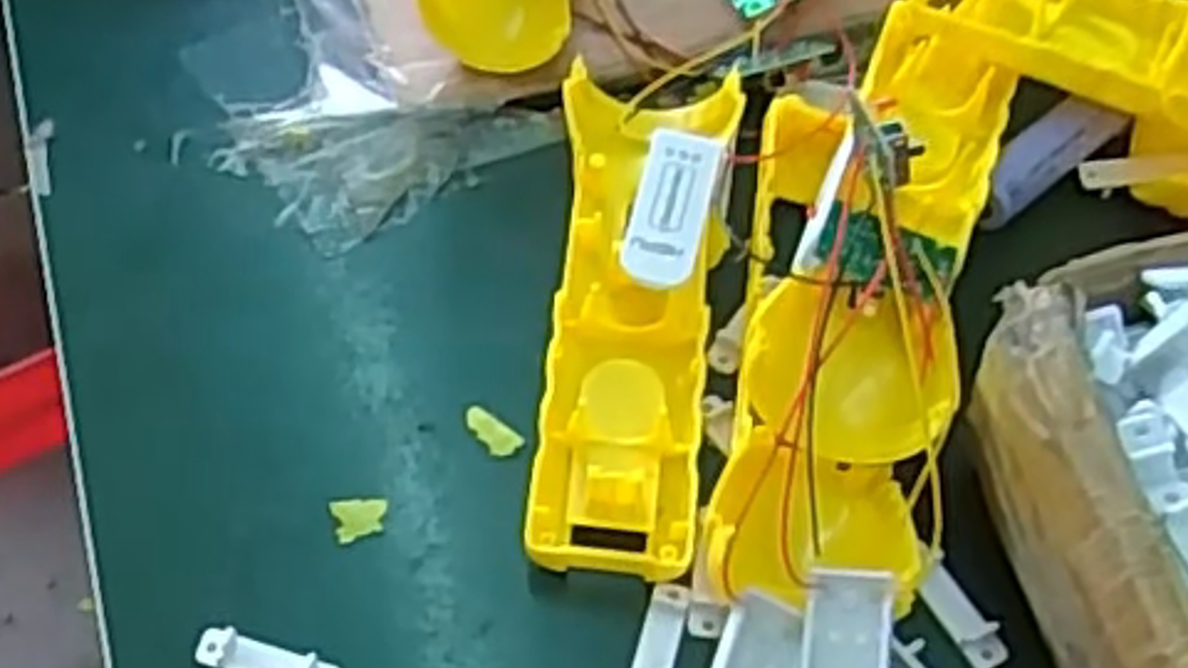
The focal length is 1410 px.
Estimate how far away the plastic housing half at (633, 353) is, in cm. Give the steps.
Opposite edges: (653, 109), (603, 571)
Real size ≈ 13.1 cm
Size in pixels = sqrt((653 - 603)^2 + (571 - 109)^2) = 465 px
Distance from the camera = focal length * real size / size in pixels = 1410 * 13.1 / 465 = 39.7 cm
